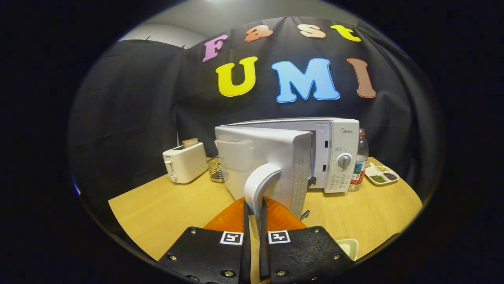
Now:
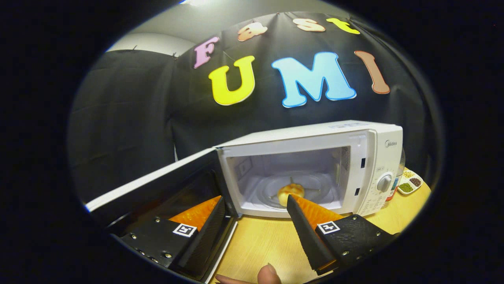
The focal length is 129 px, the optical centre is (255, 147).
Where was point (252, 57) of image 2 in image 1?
[255, 58]
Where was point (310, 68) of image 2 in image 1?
[303, 72]
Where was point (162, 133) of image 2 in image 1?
[167, 118]
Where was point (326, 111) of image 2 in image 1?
[312, 108]
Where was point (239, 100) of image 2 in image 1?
[240, 93]
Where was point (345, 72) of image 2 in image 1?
[334, 77]
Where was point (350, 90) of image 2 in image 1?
[335, 92]
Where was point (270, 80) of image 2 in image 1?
[268, 79]
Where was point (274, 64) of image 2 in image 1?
[273, 66]
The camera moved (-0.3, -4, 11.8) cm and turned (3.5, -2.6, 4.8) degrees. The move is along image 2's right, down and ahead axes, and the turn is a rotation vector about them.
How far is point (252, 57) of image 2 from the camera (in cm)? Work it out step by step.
In image 1: (255, 58)
Lens distortion: too large to triangulate
Depth by eye ≈ 53.9 cm
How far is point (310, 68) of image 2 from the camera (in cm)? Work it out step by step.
In image 1: (303, 72)
Lens distortion: too large to triangulate
Depth by eye ≈ 43.8 cm
